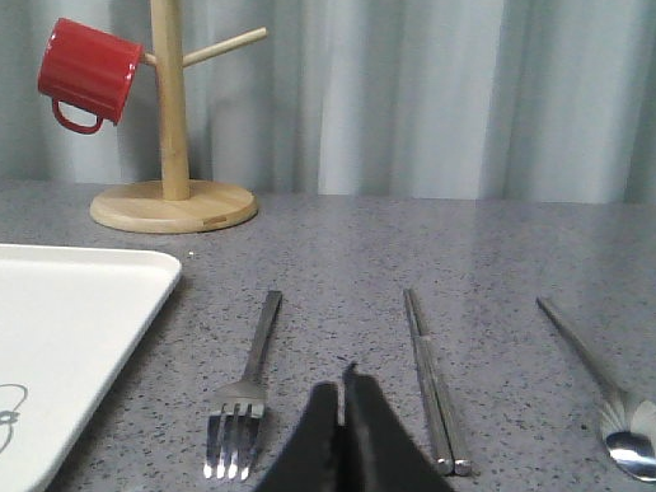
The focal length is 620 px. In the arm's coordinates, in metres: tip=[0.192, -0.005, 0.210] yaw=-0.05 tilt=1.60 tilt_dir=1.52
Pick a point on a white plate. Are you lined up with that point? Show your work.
White plate: pixel (37, 326)
Going straight down, the gripper lands: below the image
Gap right in the image ~ -0.178 m
Gap up in the image ~ 0.229 m
Image right, in the arm's axes = (cos(yaw), sin(yaw)) = (cos(-0.05), sin(-0.05)) = (0.999, -0.050)
Image up, in the arm's axes = (-sin(yaw), cos(yaw)) = (0.050, 0.999)
Move = gap right * image right + gap up * image up = -0.178 * (0.999, -0.050) + 0.229 * (0.050, 0.999) = (-0.166, 0.238) m
New position = tip + move = (0.192, -0.005) + (-0.166, 0.238) = (0.026, 0.233) m
Length of the move = sqrt((-0.166)**2 + 0.238**2) = 0.290 m
Lined up (within 0.02 m)? 0.290 >= 0.02, so no
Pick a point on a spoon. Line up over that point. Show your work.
Spoon: pixel (645, 441)
Going straight down, the gripper lands: below the image
Gap right in the image ~ 0.134 m
Gap up in the image ~ 0.141 m
Image right, in the arm's axes = (cos(yaw), sin(yaw)) = (cos(-0.05), sin(-0.05)) = (0.999, -0.050)
Image up, in the arm's axes = (-sin(yaw), cos(yaw)) = (0.050, 0.999)
Move = gap right * image right + gap up * image up = 0.134 * (0.999, -0.050) + 0.141 * (0.050, 0.999) = (0.141, 0.134) m
New position = tip + move = (0.192, -0.005) + (0.141, 0.134) = (0.333, 0.129) m
Length of the move = sqrt(0.141**2 + 0.134**2) = 0.195 m
Already lined up (within 0.02 m)? 0.195 >= 0.02, so no
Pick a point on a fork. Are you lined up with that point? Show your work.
Fork: pixel (238, 410)
Going straight down, the gripper lands: below the image
Gap right in the image ~ -0.048 m
Gap up in the image ~ 0.148 m
Image right, in the arm's axes = (cos(yaw), sin(yaw)) = (cos(-0.05), sin(-0.05)) = (0.999, -0.050)
Image up, in the arm's axes = (-sin(yaw), cos(yaw)) = (0.050, 0.999)
Move = gap right * image right + gap up * image up = -0.048 * (0.999, -0.050) + 0.148 * (0.050, 0.999) = (-0.041, 0.150) m
New position = tip + move = (0.192, -0.005) + (-0.041, 0.150) = (0.151, 0.145) m
Length of the move = sqrt((-0.041)**2 + 0.150**2) = 0.156 m
Lined up (within 0.02 m)? 0.156 >= 0.02, so no
